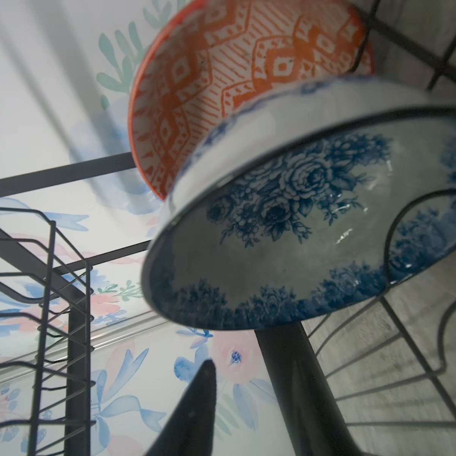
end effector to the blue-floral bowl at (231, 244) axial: 5.0 cm
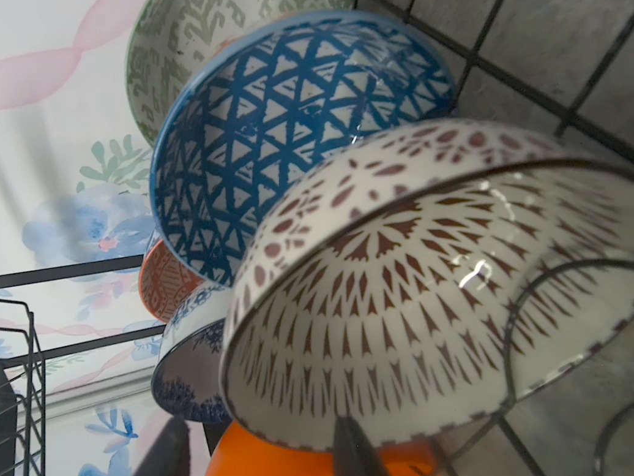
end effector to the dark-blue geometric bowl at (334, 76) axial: 12.3 cm
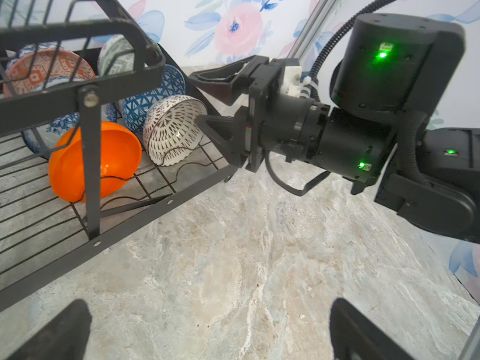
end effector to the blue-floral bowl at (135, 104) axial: 36.2 cm
